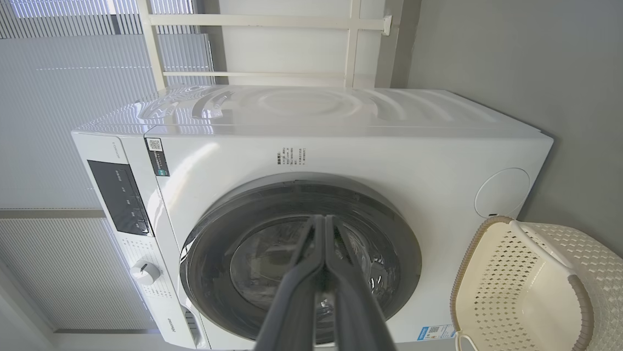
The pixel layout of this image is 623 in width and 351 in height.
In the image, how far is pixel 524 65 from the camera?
495 mm

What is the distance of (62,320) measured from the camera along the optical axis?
5.782 feet

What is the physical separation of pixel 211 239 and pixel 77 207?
1.424 meters

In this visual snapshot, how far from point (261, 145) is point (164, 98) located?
11.71 inches

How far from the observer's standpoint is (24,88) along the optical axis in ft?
3.647

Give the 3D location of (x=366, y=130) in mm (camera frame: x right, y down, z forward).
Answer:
(87, -70, 424)

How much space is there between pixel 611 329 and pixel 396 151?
322 millimetres

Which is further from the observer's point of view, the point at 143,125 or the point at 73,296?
the point at 73,296

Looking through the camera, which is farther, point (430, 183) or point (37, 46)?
point (37, 46)

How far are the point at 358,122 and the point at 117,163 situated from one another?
38.4cm

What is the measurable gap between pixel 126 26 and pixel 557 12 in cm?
132.2

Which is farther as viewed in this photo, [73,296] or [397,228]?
[73,296]

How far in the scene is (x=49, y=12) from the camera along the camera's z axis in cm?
99.8

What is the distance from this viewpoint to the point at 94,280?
1.605 metres

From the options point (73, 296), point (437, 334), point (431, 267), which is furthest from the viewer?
point (73, 296)

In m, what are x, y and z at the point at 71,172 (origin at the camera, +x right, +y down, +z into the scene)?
(-1.177, -0.013, 1.301)

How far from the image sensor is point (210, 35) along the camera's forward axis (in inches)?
40.75

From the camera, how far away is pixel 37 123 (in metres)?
1.183

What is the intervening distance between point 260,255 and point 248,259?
0.077 ft

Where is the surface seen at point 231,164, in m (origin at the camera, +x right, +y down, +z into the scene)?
(-0.124, -0.016, 0.417)

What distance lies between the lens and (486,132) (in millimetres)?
435

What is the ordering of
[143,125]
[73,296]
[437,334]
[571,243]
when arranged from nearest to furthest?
[571,243], [143,125], [437,334], [73,296]

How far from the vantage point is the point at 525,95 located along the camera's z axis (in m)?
0.493
